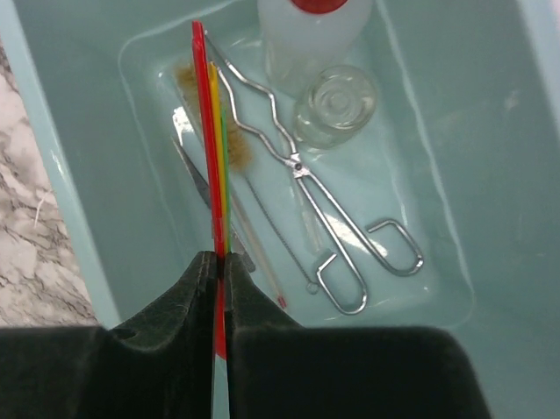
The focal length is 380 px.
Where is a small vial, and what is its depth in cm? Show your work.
Position in the image: (337, 103)
Edge pixels: (308, 86), (359, 130)
Size in the image = √((359 − 308)² + (130 − 86)²) = 67 px
Actual size ≈ 3.7 cm
Distance = focal length × actual size ÷ size in the image = 380 × 3.7 ÷ 67 = 21.0 cm
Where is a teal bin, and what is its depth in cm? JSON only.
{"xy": [469, 160], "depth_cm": 21.0}
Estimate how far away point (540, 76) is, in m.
0.147
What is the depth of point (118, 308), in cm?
16.8
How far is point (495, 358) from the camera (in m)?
0.210
